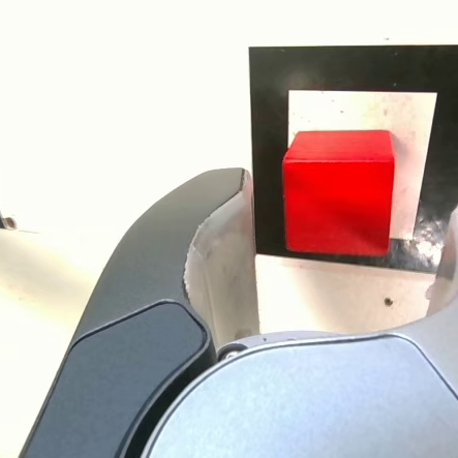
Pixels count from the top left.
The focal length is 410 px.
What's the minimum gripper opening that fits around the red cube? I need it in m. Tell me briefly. About 0.040 m, judging by the image.
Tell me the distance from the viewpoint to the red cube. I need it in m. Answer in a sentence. The red cube sits about 0.149 m away.
